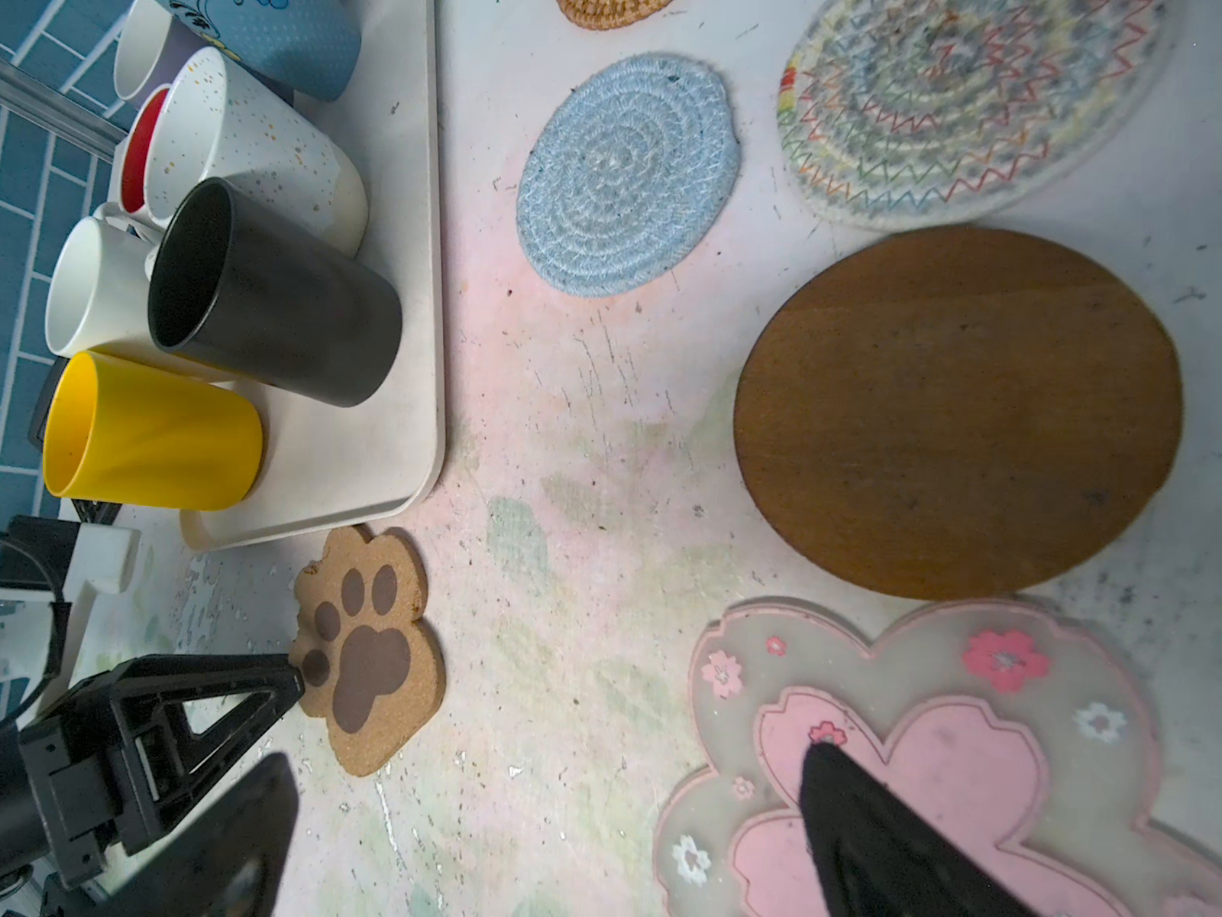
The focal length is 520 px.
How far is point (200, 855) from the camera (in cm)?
6.9
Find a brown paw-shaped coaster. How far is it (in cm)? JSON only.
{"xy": [364, 651], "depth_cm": 28.9}
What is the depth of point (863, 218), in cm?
17.9
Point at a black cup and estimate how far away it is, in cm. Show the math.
Pixel: (263, 303)
Endpoints: (253, 377), (300, 229)
Size in pixels = √((300 − 253)² + (377 − 229)²) = 155 px
True size ≈ 7.2 cm
Depth = focal length × true size ÷ size in pixels = 520 × 7.2 ÷ 155 = 24.2 cm
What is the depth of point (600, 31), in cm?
25.7
